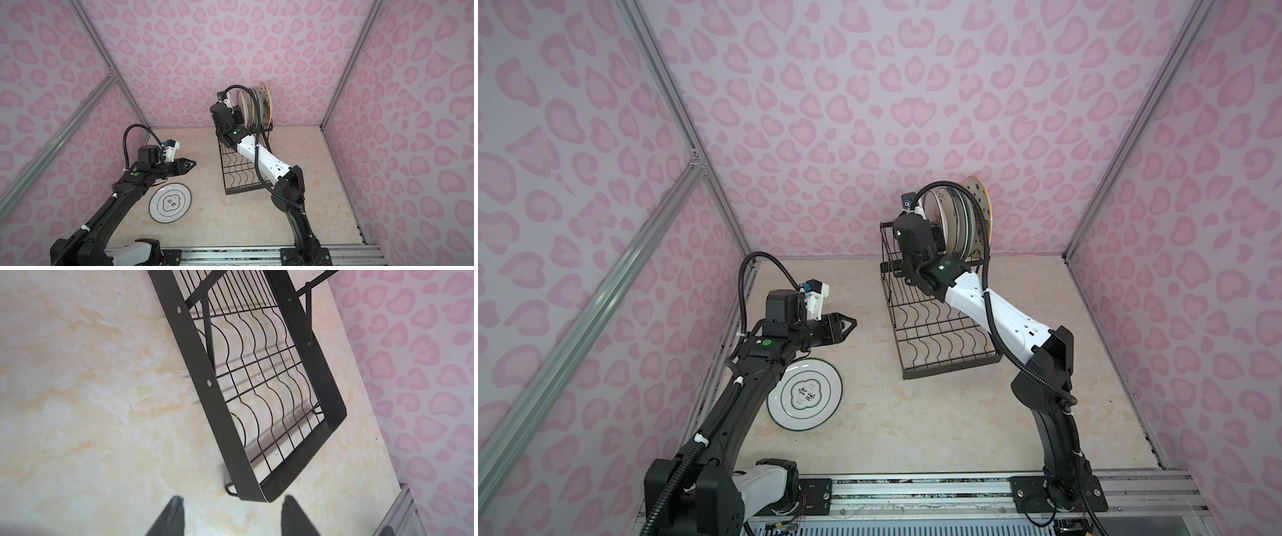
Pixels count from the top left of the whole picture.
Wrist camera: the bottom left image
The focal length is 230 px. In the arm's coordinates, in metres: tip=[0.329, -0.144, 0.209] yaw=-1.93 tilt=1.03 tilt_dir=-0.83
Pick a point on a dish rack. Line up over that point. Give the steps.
Dish rack: pixel (224, 422)
Spot straight below the gripper: (116, 495)
Gap right in the image ≈ 0.098 m
Gap up in the image ≈ 0.074 m
Image right, in the arm's axes = (cos(yaw), sin(yaw)) = (cos(-1.93), sin(-1.93)) = (-0.352, -0.936)
Image up, in the arm's axes = (-sin(yaw), cos(yaw)) = (0.936, -0.352)
Move = gap right × image right + gap up × image up = 0.098 × (-0.352, -0.936) + 0.074 × (0.936, -0.352) = (0.035, -0.118) m
Target = tip + move = (0.329, -0.144) + (0.035, -0.118) = (0.364, -0.262) m
Length of the move = √(0.035² + (-0.118)²) = 0.123 m
Already lined up (within 0.02 m)? 0.123 ≥ 0.02, so no
